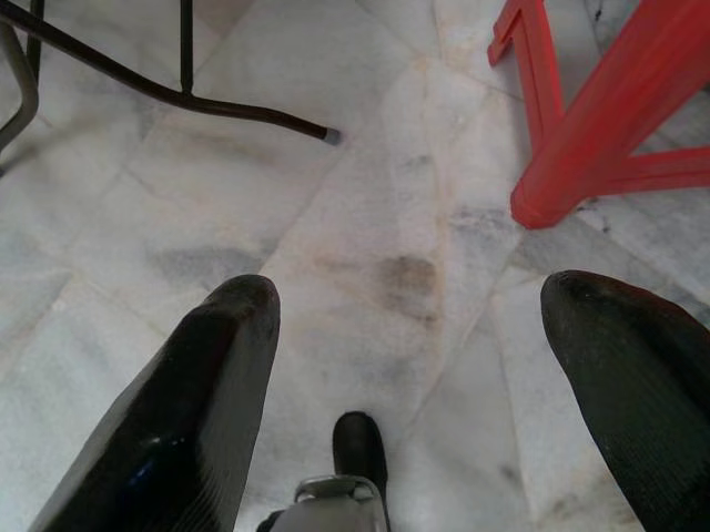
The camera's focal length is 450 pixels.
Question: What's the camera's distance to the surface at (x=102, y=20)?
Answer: 892 millimetres.

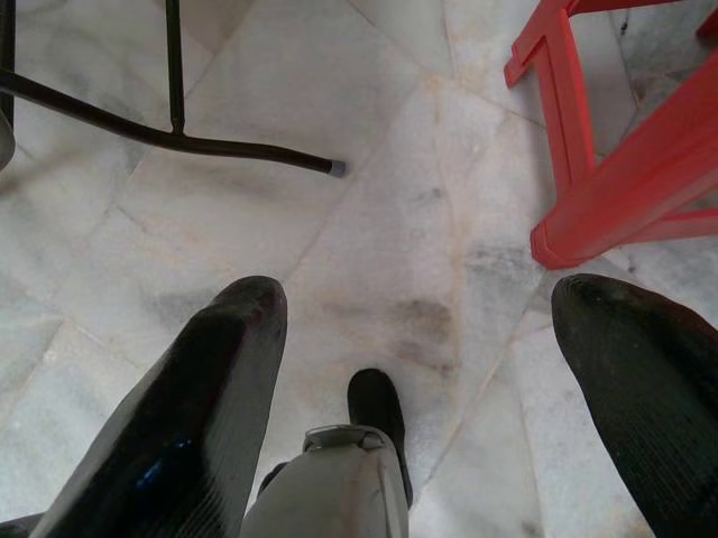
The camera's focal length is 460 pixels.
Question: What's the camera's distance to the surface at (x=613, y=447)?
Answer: 79 millimetres.

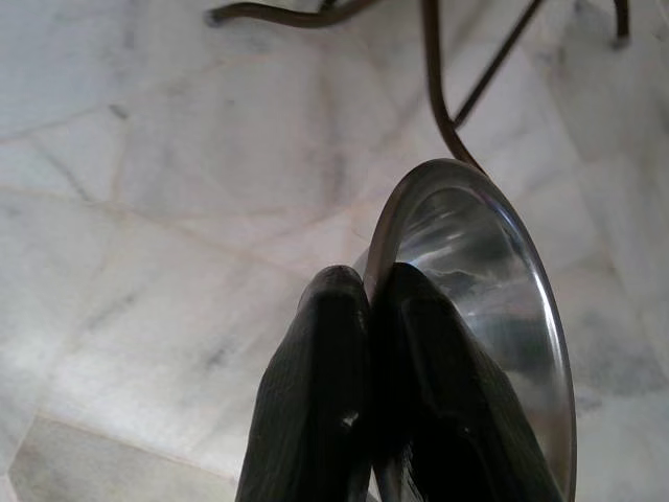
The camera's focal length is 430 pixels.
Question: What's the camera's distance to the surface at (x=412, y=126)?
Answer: 798 millimetres.

